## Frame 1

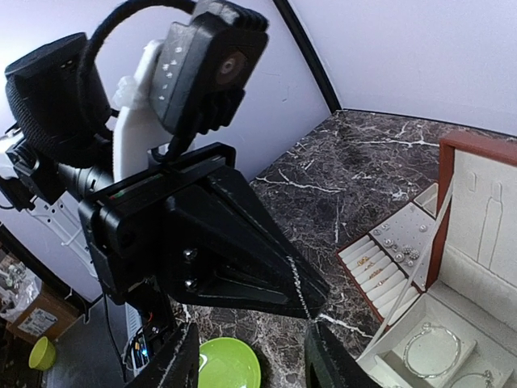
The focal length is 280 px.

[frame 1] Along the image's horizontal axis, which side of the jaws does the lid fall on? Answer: right
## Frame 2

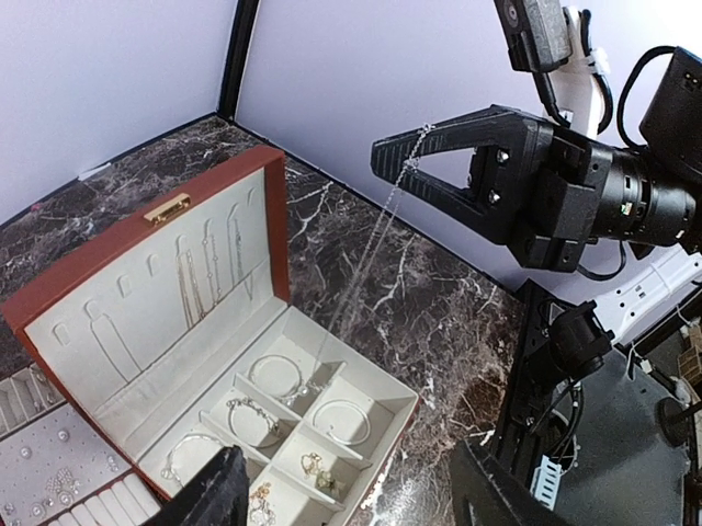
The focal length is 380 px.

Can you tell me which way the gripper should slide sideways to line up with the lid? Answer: left
